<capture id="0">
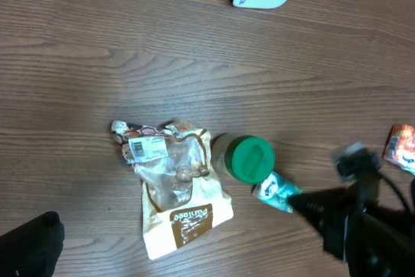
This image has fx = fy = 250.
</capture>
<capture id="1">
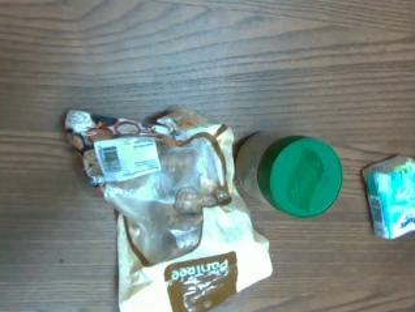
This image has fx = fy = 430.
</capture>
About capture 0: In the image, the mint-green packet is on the right.
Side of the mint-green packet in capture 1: right.
